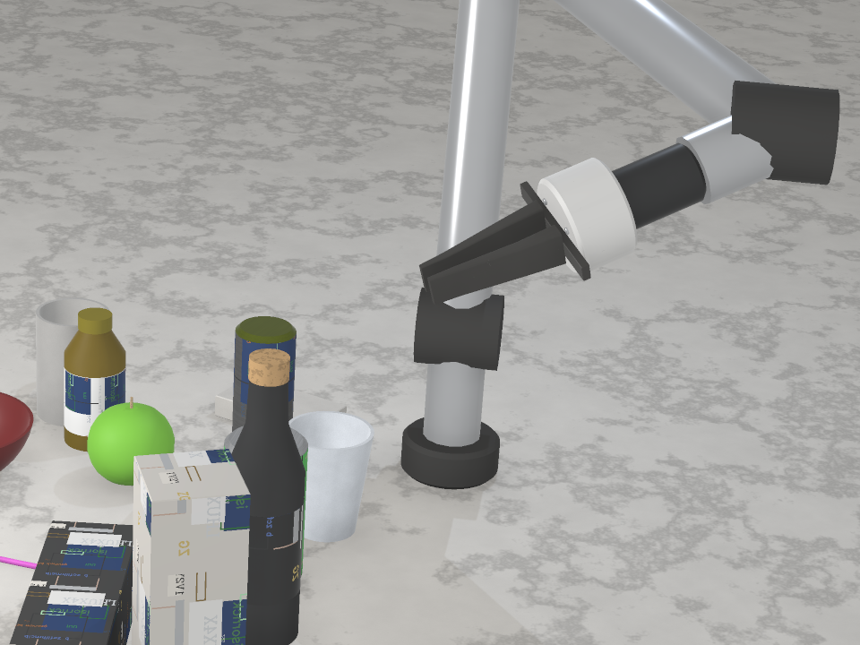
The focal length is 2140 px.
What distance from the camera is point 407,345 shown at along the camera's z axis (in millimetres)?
2177

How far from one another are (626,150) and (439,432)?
1010 millimetres

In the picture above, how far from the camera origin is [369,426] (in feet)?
5.861

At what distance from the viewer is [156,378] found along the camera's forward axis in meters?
2.065

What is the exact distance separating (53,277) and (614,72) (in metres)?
1.141

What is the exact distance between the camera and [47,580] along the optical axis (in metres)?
1.575

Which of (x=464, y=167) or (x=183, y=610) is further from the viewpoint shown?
(x=464, y=167)

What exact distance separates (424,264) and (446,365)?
0.414 m

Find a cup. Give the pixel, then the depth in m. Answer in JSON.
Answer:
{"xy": [333, 471], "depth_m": 1.753}

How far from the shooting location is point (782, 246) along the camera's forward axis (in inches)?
98.90

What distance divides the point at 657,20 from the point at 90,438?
0.612 metres

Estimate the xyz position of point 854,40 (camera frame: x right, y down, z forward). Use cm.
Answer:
(67.3, -44.7, 340.2)

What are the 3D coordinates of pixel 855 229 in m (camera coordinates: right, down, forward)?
(0.512, -0.112, 2.583)

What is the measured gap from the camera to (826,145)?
147.2 cm

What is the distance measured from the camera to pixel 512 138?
2827 millimetres

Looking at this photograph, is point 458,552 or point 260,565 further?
point 458,552

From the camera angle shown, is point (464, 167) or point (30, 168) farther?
point (30, 168)

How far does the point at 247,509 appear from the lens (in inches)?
58.21
